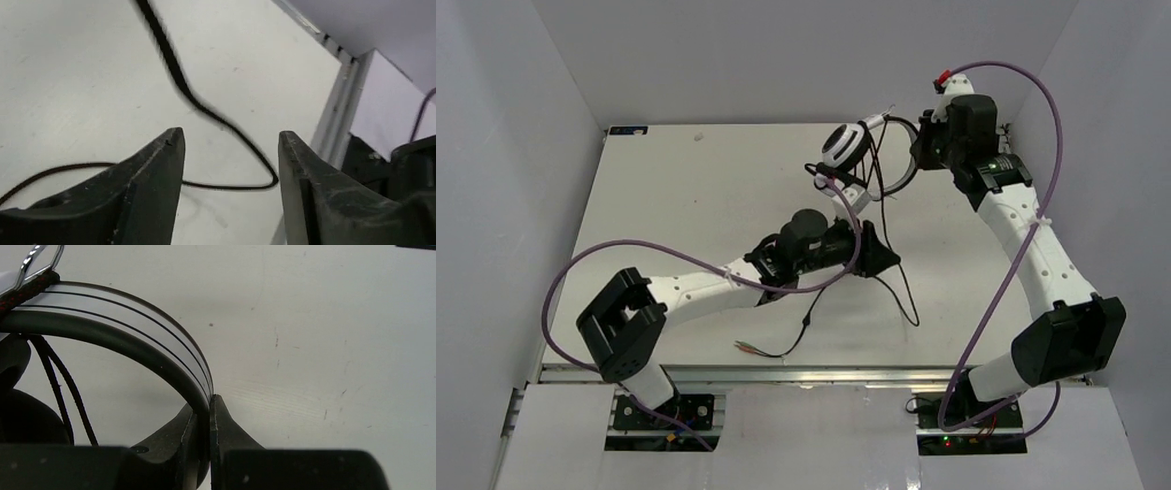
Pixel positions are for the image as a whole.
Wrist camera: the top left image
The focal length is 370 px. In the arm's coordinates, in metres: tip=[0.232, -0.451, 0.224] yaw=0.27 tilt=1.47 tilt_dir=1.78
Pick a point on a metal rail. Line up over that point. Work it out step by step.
Metal rail: pixel (340, 107)
Spot straight below the gripper: (105, 230)
Gap right in the image ~ 0.290 m
Gap up in the image ~ 0.205 m
Image right, in the arm's axes = (cos(yaw), sin(yaw)) = (cos(0.27), sin(0.27)) = (0.964, 0.267)
Image up, in the arm's axes = (-sin(yaw), cos(yaw)) = (-0.267, 0.964)
Move = gap right * image right + gap up * image up = 0.290 * (0.964, 0.267) + 0.205 * (-0.267, 0.964) = (0.225, 0.275) m
New position = tip + move = (0.232, -0.451) + (0.225, 0.275) = (0.457, -0.176) m
Length of the move = sqrt(0.225**2 + 0.275**2) = 0.355 m
Lined up to begin with (within 0.02 m)? 0.355 >= 0.02, so no
